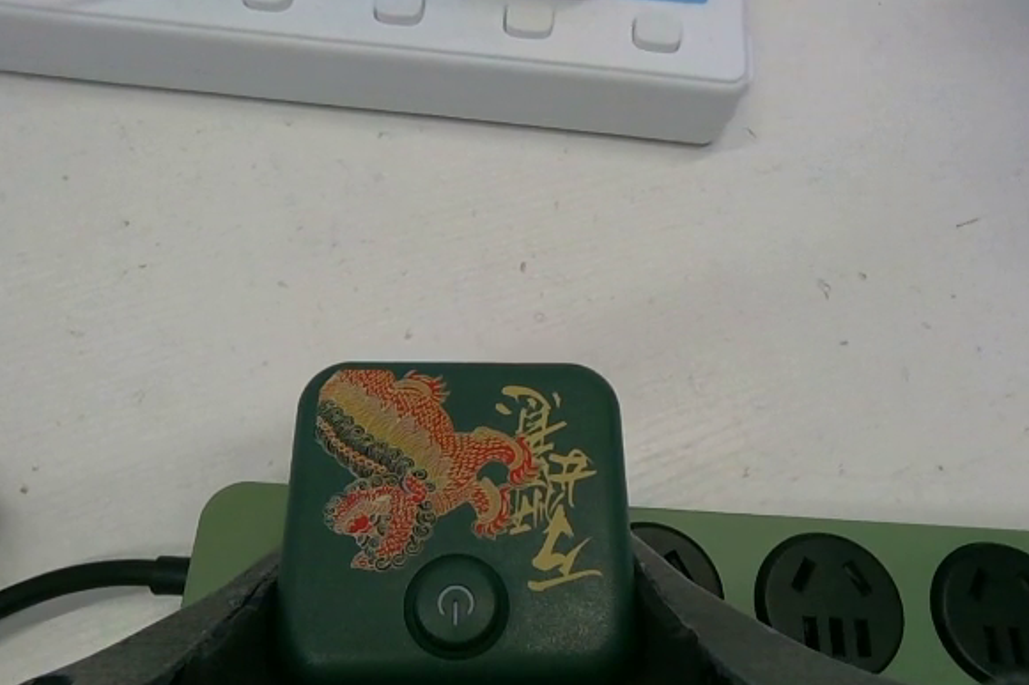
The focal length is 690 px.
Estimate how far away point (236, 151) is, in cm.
23.3
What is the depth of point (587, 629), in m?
0.104
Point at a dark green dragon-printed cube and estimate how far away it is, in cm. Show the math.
Pixel: (450, 468)
Edges: (286, 531), (627, 531)
Size in pixels = 627 - 286 = 341 px
True size ≈ 5.5 cm
Depth = focal length × true size / size in pixels = 690 × 5.5 / 341 = 11.1 cm
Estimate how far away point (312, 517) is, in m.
0.110
